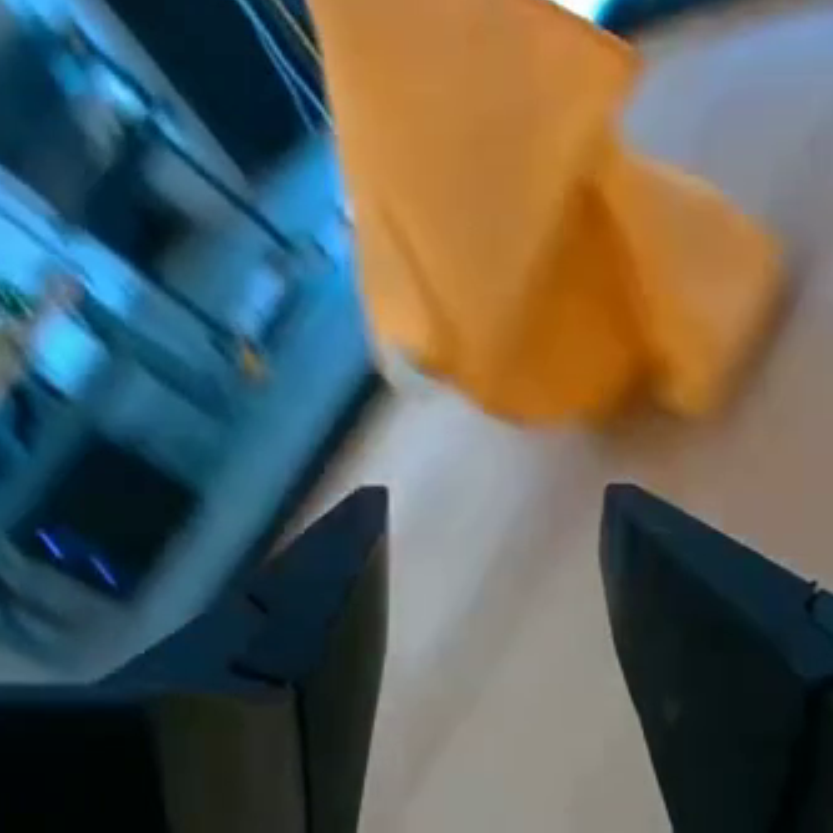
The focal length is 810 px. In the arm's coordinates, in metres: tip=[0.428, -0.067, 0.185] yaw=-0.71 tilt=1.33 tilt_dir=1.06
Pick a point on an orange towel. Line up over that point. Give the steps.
Orange towel: pixel (507, 210)
Going straight down, the gripper lands: below the image
Error right in the image ~ -0.013 m
Error up in the image ~ 0.219 m
Image right, in the arm's axes = (cos(yaw), sin(yaw)) = (cos(-0.71), sin(-0.71)) = (0.758, -0.652)
Image up, in the arm's axes = (-sin(yaw), cos(yaw)) = (0.652, 0.758)
Move = error right * image right + error up * image up = -0.013 * (0.758, -0.652) + 0.219 * (0.652, 0.758) = (0.133, 0.174) m
Goal = tip + move = (0.428, -0.067) + (0.133, 0.174) = (0.561, 0.107) m
Distance to move = sqrt(0.133**2 + 0.174**2) = 0.219 m
Lined up already (within 0.02 m)? 0.219 >= 0.02, so no
